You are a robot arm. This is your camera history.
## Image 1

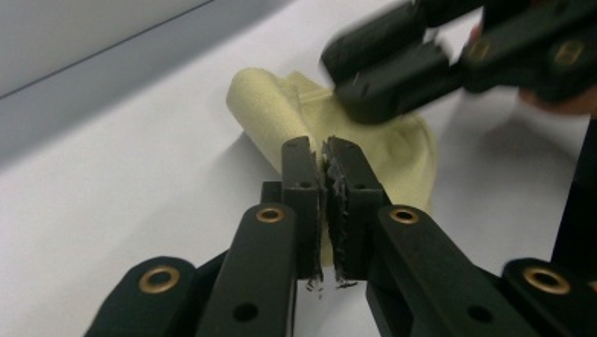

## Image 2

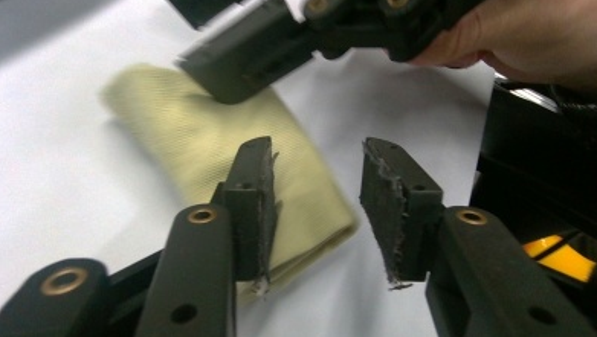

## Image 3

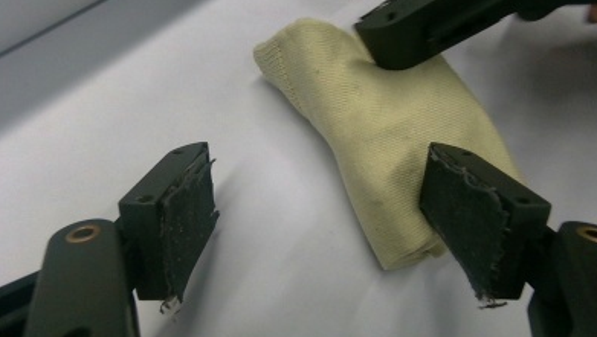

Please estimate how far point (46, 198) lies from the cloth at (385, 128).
4.4 in
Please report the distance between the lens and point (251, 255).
4.2 in
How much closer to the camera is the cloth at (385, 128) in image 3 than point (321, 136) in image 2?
2.2 in
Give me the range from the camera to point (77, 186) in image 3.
4.3 in
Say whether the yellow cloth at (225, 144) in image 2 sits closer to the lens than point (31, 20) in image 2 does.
Yes
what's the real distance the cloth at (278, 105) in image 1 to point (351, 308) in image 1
3.3 in
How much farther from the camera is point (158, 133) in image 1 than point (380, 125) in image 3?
1.7 in
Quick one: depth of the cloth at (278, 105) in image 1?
4.2 in
